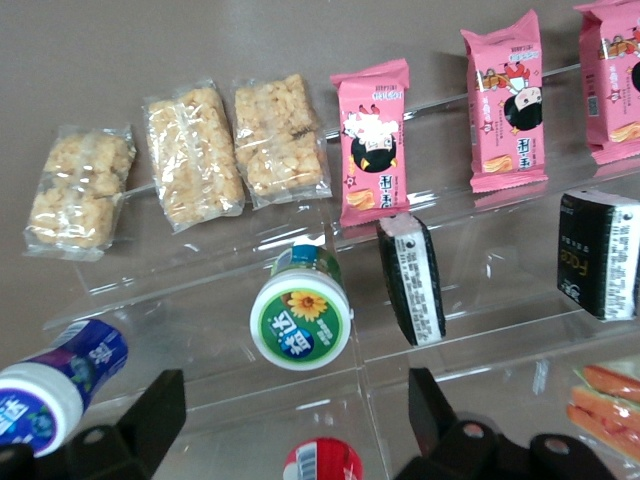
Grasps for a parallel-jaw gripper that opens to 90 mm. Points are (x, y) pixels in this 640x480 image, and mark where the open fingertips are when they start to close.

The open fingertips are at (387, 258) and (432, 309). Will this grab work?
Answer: No

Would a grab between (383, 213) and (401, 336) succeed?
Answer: Yes

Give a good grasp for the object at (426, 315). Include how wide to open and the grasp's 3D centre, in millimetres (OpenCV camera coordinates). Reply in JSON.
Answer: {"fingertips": [[370, 282], [445, 266]], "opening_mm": 52, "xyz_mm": [56, 23, 260]}

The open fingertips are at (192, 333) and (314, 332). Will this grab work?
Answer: No

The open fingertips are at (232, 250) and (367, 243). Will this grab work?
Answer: No

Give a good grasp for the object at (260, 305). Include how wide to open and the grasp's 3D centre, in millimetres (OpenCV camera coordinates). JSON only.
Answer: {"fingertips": [[242, 296], [365, 313]], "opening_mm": 75, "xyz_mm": [-12, 39, 234]}

